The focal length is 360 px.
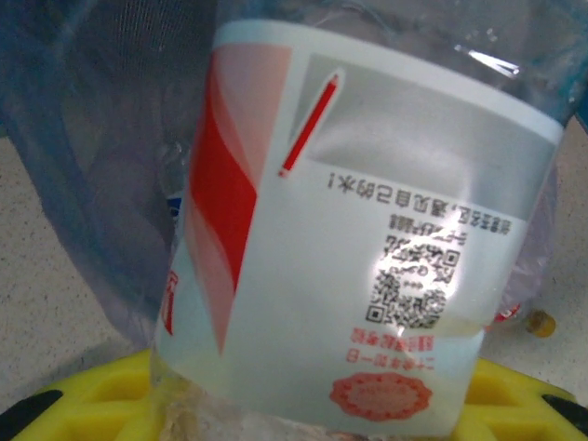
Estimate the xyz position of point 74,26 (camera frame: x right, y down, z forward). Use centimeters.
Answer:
(-10.4, -9.2, 17.0)

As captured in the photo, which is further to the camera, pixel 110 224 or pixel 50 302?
pixel 50 302

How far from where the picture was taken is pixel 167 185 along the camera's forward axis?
1.004 ft

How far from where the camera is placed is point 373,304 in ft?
0.17

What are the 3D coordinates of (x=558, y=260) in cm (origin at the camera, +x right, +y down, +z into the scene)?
(37.3, 5.7, 50.6)

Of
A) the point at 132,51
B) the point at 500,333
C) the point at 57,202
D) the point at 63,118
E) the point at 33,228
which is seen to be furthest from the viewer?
the point at 500,333

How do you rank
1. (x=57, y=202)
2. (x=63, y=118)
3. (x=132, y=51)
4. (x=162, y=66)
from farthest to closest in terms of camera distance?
1. (x=162, y=66)
2. (x=132, y=51)
3. (x=63, y=118)
4. (x=57, y=202)

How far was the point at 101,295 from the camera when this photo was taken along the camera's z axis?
0.14m

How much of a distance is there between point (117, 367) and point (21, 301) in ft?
1.36

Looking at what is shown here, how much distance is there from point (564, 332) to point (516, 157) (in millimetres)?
555

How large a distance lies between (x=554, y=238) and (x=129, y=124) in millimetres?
561

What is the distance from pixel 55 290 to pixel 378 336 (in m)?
0.45

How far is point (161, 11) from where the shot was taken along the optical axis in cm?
22.2

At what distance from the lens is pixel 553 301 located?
0.49 metres

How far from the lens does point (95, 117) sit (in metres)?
0.18

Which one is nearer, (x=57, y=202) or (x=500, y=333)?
(x=57, y=202)

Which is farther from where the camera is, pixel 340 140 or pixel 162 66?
pixel 162 66

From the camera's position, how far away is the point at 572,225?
0.53 metres

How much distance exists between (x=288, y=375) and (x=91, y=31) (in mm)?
203

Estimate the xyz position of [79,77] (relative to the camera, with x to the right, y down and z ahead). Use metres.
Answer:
(-0.103, -0.069, 0.172)

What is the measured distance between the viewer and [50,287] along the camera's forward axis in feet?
1.30

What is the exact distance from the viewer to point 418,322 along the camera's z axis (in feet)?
0.17

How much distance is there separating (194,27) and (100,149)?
0.420 feet
